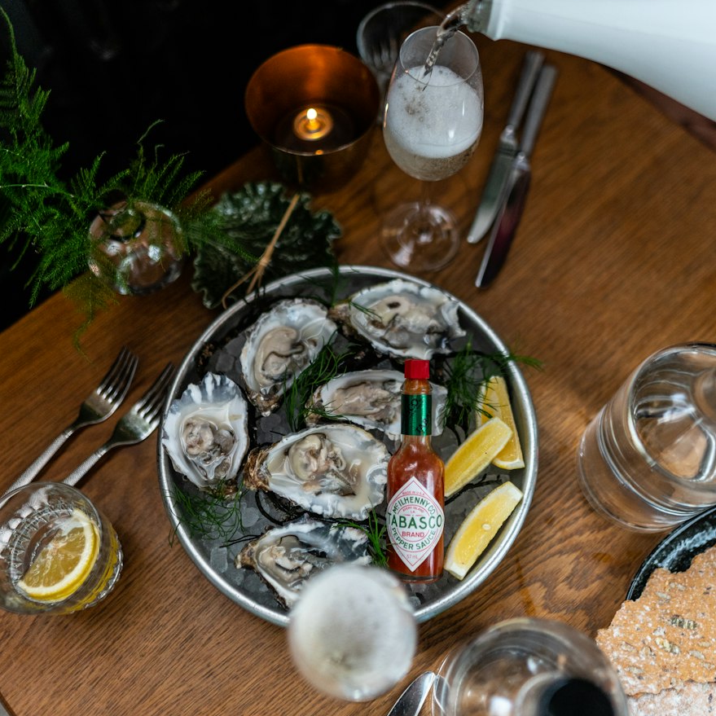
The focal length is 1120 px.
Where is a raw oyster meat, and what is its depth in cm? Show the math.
Position in the image: (322, 470)
Endpoints: (244, 466), (384, 473)
Apparent size = √((384 - 244)² + (473 - 466)²) = 140 px
Physical size ≈ 9.0 cm
Depth = focal length · physical size / apparent size = 1120 · 9.0 / 140 = 72.0 cm
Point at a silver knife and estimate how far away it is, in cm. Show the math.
Position in the image: (516, 180)
Endpoints: (482, 287), (551, 65)
Apparent size = √((551 - 482)² + (287 - 65)²) = 232 px
Physical size ≈ 17.8 cm
Depth = focal length · physical size / apparent size = 1120 · 17.8 / 232 = 85.9 cm
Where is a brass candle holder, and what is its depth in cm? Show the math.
Position in the image: (314, 113)
Endpoints: (298, 47), (331, 186)
Apparent size = √((331 - 298)² + (186 - 47)²) = 143 px
Physical size ≈ 10.7 cm
Depth = focal length · physical size / apparent size = 1120 · 10.7 / 143 = 83.8 cm
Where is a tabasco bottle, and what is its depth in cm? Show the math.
Position in the image: (415, 485)
Endpoints: (415, 358), (415, 581)
Apparent size = 581 - 358 = 223 px
Physical size ≈ 13.5 cm
Depth = focal length · physical size / apparent size = 1120 · 13.5 / 223 = 67.8 cm
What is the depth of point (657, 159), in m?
0.888
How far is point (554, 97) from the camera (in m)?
0.906
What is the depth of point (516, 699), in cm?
62.5
